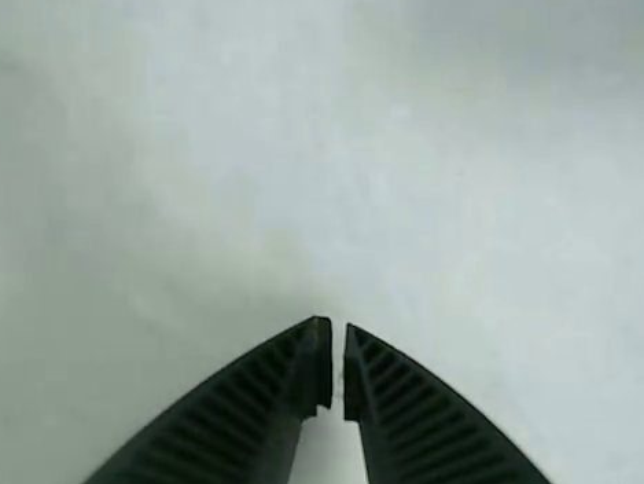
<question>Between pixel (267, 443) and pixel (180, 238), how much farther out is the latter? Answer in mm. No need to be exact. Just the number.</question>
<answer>43</answer>
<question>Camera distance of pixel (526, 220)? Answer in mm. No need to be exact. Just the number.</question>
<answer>134</answer>
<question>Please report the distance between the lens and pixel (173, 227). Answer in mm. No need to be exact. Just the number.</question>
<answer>139</answer>
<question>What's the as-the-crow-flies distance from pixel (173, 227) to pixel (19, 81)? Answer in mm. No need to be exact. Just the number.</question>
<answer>48</answer>
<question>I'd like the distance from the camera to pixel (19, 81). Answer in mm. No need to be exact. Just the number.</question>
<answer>145</answer>
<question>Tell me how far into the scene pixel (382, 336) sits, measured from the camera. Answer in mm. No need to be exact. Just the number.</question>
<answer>134</answer>
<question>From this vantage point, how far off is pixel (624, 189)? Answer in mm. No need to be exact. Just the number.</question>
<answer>132</answer>
